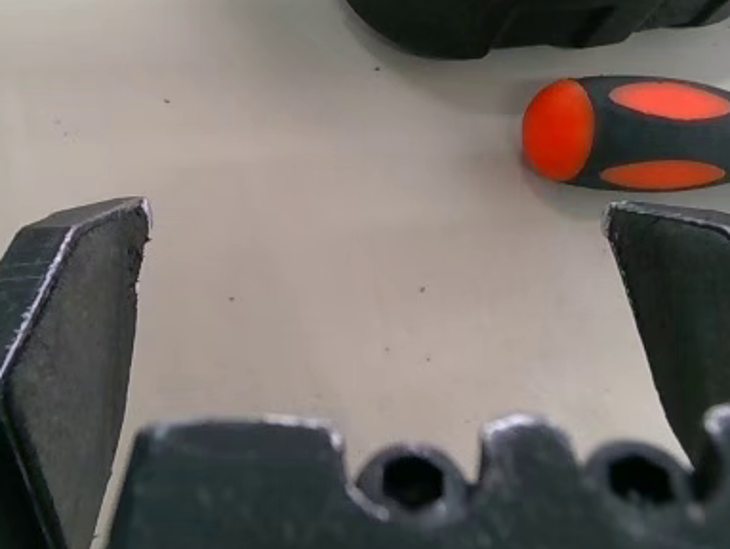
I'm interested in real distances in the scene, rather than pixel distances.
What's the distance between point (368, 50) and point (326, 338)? 0.081 metres
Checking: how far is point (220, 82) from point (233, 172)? 0.026 metres
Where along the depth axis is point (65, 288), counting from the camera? 0.071 metres
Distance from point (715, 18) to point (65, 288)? 0.205 metres
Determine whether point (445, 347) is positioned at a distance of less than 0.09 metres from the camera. no
